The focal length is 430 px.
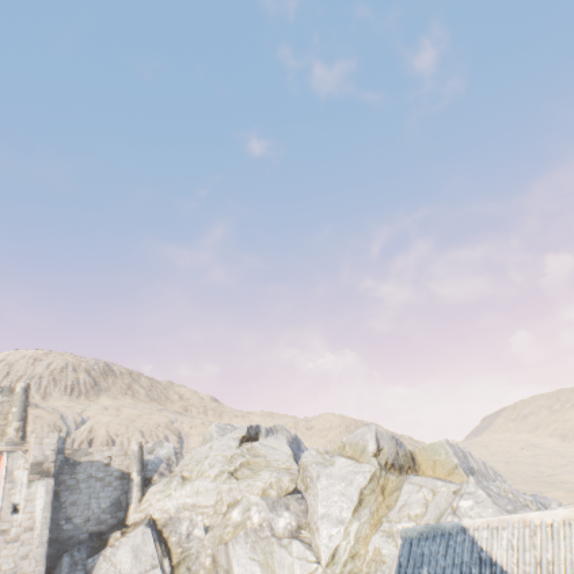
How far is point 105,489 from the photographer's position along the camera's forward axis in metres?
33.6

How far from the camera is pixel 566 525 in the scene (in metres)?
6.14

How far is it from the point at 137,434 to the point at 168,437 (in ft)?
15.8

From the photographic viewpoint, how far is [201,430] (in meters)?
72.5

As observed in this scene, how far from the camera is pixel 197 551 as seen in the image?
30867 millimetres

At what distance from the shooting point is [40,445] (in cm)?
2980

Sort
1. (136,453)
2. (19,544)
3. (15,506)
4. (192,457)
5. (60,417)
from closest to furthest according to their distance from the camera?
(19,544)
(15,506)
(136,453)
(192,457)
(60,417)

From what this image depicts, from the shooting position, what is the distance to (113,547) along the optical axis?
30.7 metres

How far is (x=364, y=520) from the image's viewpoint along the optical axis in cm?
2722

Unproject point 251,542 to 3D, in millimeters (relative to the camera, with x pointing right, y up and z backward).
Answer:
(-2262, -17338, -28547)

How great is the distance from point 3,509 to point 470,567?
3058 centimetres

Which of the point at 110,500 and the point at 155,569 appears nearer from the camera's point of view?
the point at 155,569

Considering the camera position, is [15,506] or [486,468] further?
[486,468]

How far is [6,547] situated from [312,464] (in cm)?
1991

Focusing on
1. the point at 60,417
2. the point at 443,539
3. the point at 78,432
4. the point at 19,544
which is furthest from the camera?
the point at 60,417

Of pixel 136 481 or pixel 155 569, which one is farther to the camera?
pixel 136 481

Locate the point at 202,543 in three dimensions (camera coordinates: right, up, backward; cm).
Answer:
(-601, -1895, -3127)

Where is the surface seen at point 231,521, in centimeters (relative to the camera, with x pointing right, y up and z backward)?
(-392, -1728, -3104)

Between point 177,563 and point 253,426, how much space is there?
1514 centimetres

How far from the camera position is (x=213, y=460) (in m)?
36.3

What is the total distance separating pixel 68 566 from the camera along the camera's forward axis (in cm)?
2973

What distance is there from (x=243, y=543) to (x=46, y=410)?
5992 centimetres

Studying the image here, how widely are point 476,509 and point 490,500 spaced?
3.12 ft
